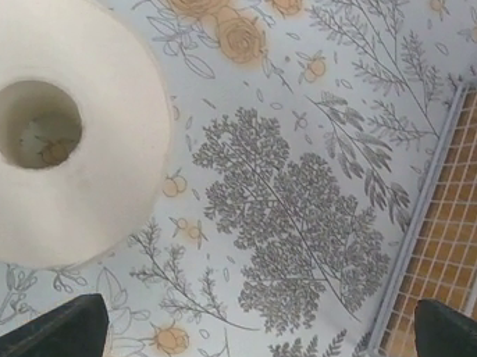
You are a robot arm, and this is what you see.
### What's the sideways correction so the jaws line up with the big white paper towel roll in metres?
left by 0.103

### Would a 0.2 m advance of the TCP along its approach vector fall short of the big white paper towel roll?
No.

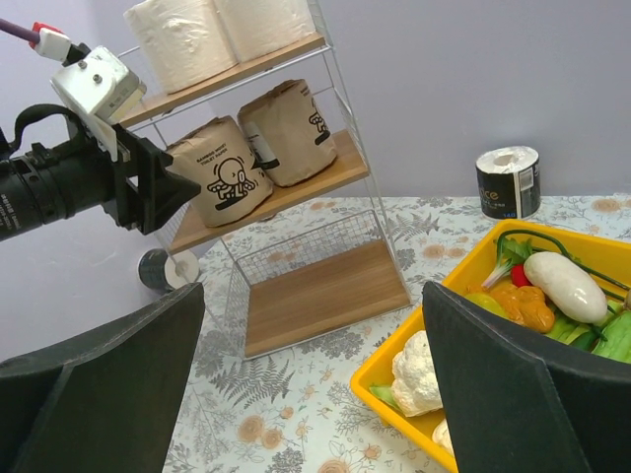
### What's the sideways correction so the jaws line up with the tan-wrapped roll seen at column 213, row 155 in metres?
left by 0.124

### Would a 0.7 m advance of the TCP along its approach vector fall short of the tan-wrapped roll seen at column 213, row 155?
No.

